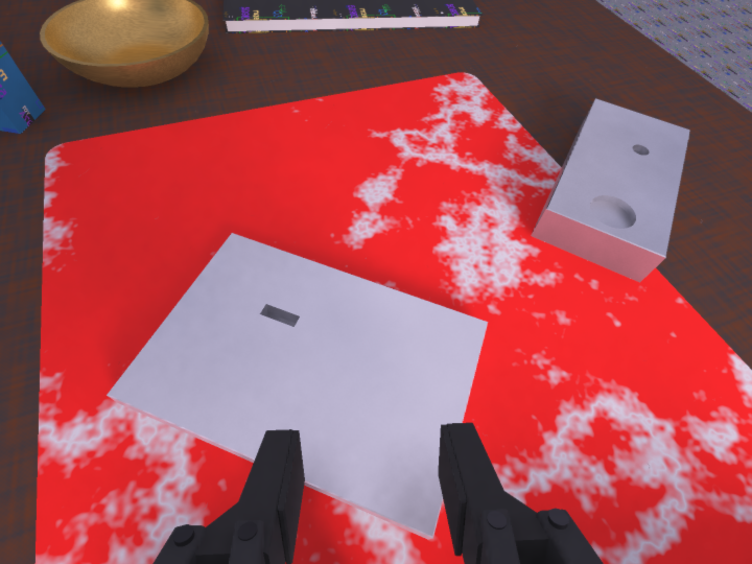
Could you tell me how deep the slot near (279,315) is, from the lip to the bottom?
9 millimetres.
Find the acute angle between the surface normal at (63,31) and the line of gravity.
64°.
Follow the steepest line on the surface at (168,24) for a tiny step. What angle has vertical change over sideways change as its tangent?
45°.
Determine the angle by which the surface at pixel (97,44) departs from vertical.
53°.
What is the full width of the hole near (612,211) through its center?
26 millimetres.
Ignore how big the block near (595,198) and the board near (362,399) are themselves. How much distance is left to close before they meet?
77 millimetres.
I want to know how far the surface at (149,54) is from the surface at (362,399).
328 millimetres.
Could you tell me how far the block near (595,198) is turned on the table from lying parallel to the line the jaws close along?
59°.
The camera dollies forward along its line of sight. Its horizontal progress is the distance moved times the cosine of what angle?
56°.
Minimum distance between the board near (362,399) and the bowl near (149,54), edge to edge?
149 millimetres.
